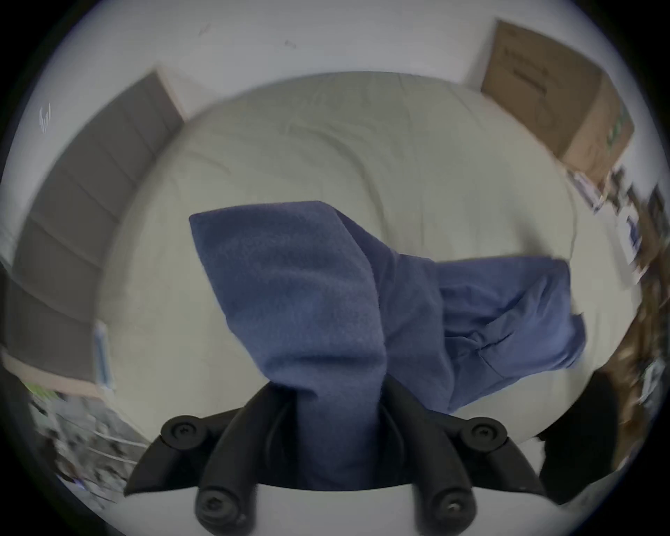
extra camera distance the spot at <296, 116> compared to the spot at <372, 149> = 4 in.
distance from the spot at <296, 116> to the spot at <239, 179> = 10 in.
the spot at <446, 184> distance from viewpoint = 10 in.
